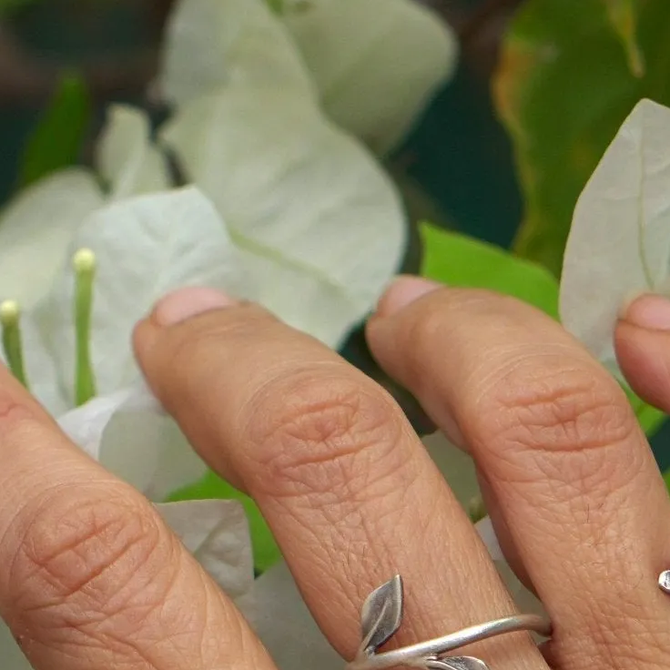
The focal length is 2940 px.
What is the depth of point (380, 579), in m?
0.295
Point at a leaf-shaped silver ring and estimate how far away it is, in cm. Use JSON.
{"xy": [435, 651], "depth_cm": 29.0}
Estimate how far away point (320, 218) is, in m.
0.358
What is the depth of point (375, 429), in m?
0.300
